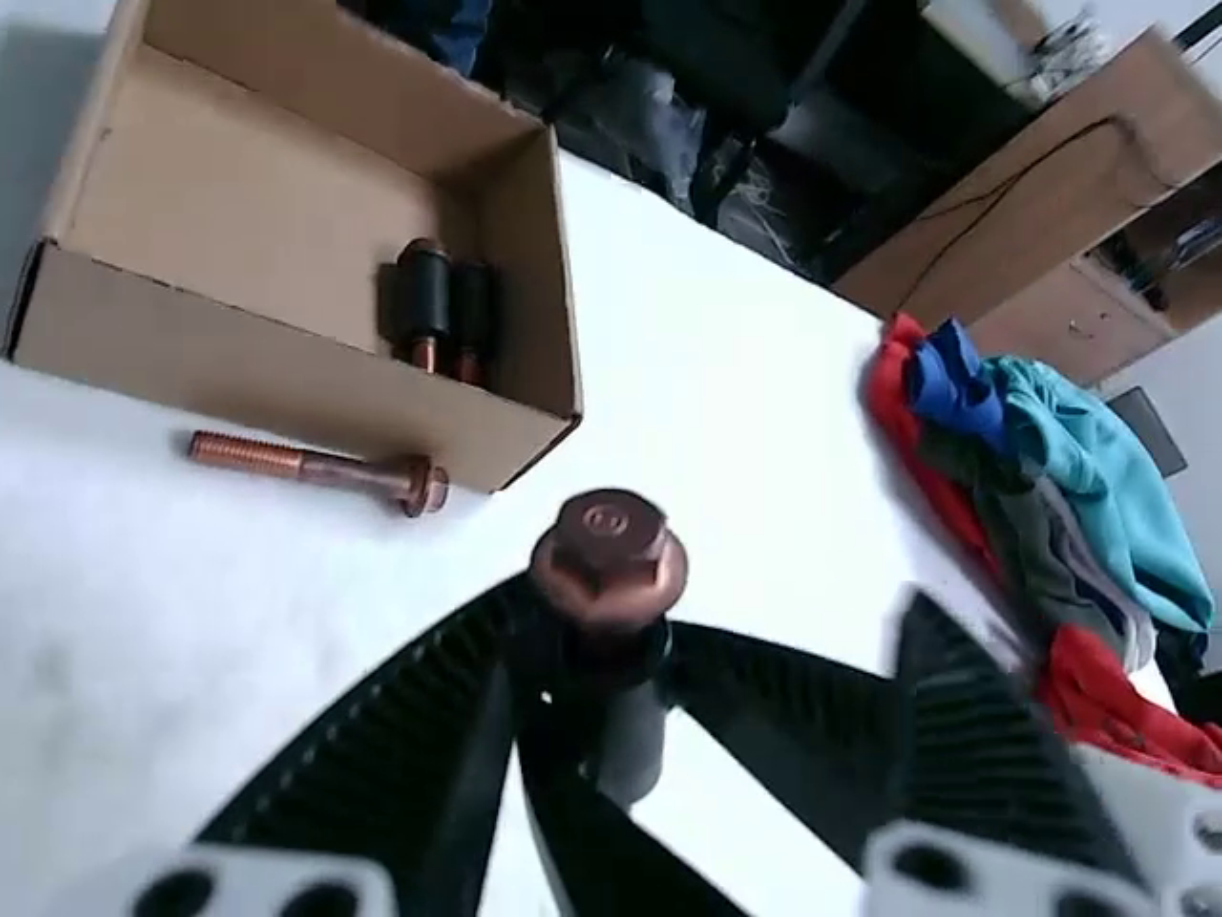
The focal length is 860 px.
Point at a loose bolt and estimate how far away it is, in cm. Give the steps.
Position in the image: (314, 463)
Endpoints: (192, 459), (448, 490)
Size in pixels = sqrt((448 - 192)^2 + (490 - 459)^2) = 258 px
Real size: about 7.4 cm
Depth = focal length * real size / size in pixels = 860 * 7.4 / 258 = 24.7 cm
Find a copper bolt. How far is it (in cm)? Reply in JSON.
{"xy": [610, 554], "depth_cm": 10.5}
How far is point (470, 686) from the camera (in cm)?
10.4
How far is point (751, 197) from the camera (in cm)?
220.3
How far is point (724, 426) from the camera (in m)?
0.421
